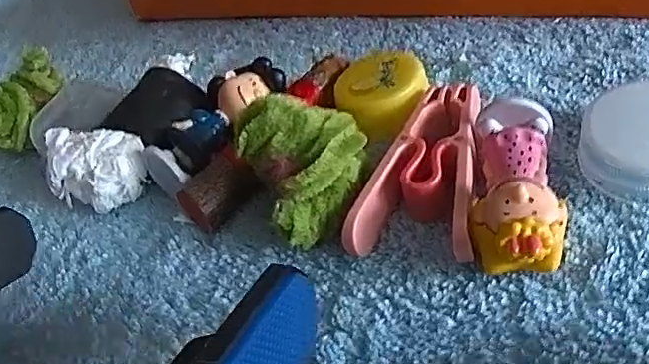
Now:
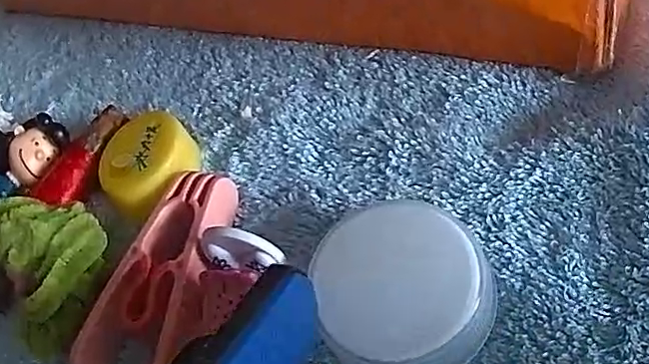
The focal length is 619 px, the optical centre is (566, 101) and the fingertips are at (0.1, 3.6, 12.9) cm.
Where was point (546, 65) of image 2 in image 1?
out of view
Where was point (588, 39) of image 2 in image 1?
out of view
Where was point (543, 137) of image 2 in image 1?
out of view
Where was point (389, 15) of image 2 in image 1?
out of view
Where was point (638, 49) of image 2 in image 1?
out of view
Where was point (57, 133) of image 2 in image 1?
[275, 75]
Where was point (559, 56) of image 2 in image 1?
out of view
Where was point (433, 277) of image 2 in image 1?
out of view
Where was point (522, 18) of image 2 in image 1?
out of view
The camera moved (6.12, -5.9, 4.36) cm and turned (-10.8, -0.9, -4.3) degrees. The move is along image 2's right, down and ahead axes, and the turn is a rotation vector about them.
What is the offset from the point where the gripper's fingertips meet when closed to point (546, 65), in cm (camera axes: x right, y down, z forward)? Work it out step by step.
Same point in image 1: out of view, so can't triangulate
Depth by eye ≈ 17.0 cm
Right of the camera = (x - centre x) * depth / focal length = (546 - 566) * 17.0 / 619 = -0.5 cm
Down from the camera = (y - centre y) * depth / focal length = (65 - 101) * 17.0 / 619 = -1.0 cm
From the fingertips = (right, down, depth) - fingertips = (-0.5, -1.0, 17.0) - (0.1, 3.6, 12.9) = (-0.6, -4.6, 4.1) cm
Would the fingertips close on that exact spot? no
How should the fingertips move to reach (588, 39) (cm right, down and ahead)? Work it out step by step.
Same point in image 1: out of view, so can't triangulate
Depth by eye ≈ 15.9 cm
Right of the camera = (x - centre x) * depth / focal length = (588 - 566) * 15.9 / 619 = 0.6 cm
Down from the camera = (y - centre y) * depth / focal length = (39 - 101) * 15.9 / 619 = -1.6 cm
From the fingertips = (right, down, depth) - fingertips = (0.6, -1.6, 15.9) - (0.1, 3.6, 12.9) = (0.5, -5.2, 3.0) cm
Would the fingertips close on that exact spot? no
